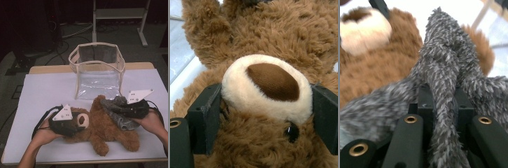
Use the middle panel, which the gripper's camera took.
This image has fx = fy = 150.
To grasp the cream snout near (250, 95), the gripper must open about 6.1 cm.
